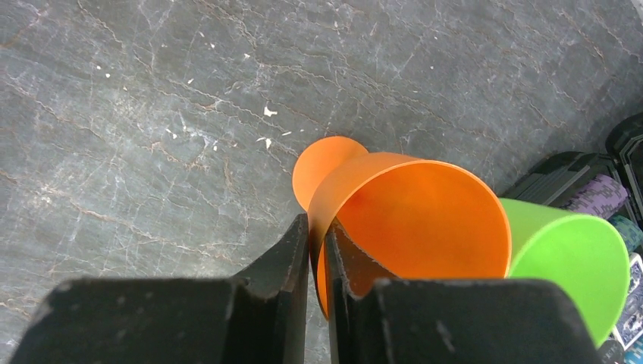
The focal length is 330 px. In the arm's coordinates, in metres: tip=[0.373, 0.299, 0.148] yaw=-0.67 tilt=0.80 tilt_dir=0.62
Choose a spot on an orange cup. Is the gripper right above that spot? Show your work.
Orange cup: at (418, 211)
Going straight down, the gripper lands at: (316, 219)
Gap right in the picture ≈ 0.060 m
Gap up in the picture ≈ -0.002 m
Picture right, in the arm's axes = (cos(yaw), sin(yaw)) = (cos(-0.67), sin(-0.67)) = (0.784, -0.621)
Picture up, in the arm's axes = (-sin(yaw), cos(yaw)) = (0.621, 0.784)
Move = gap right * picture right + gap up * picture up = 0.060 * (0.784, -0.621) + (-0.002) * (0.621, 0.784) = (0.046, -0.039) m
Goal = tip + move = (0.373, 0.299) + (0.046, -0.039) = (0.419, 0.260) m
Length of the move = sqrt(0.046^2 + (-0.039)^2) = 0.060 m
Lined up (within 0.02 m)? 0.060 >= 0.02, so no
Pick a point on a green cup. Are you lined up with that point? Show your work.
Green cup: at (568, 246)
Going straight down, the gripper lands at: (316, 219)
Gap right in the picture ≈ 0.141 m
Gap up in the picture ≈ -0.021 m
Picture right, in the arm's axes = (cos(yaw), sin(yaw)) = (cos(-0.67), sin(-0.67)) = (0.784, -0.621)
Picture up, in the arm's axes = (-sin(yaw), cos(yaw)) = (0.621, 0.784)
Move = gap right * picture right + gap up * picture up = 0.141 * (0.784, -0.621) + (-0.021) * (0.621, 0.784) = (0.098, -0.104) m
Goal = tip + move = (0.373, 0.299) + (0.098, -0.104) = (0.471, 0.195) m
Length of the move = sqrt(0.098^2 + (-0.104)^2) = 0.143 m
Lined up (within 0.02 m)? 0.143 >= 0.02, so no
